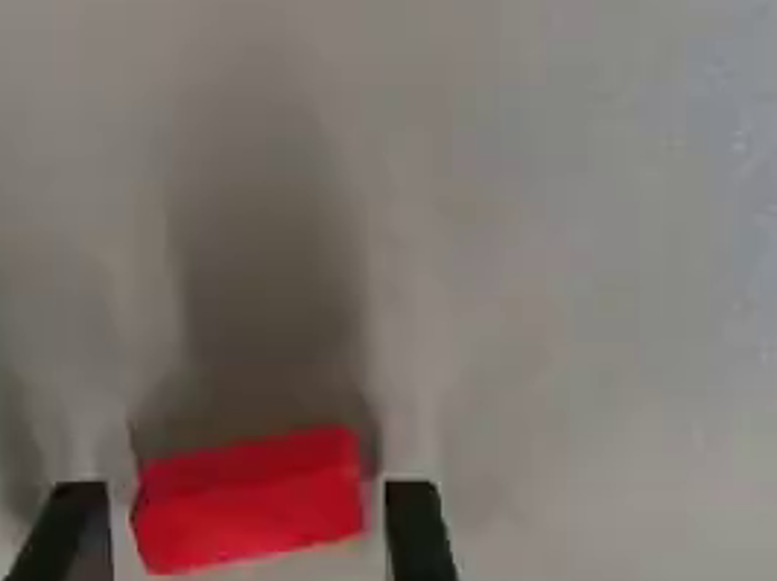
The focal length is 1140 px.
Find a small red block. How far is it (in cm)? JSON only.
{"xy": [284, 494], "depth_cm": 15.3}
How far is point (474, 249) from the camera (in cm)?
16.0
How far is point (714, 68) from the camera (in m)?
0.153
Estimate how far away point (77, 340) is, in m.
0.163
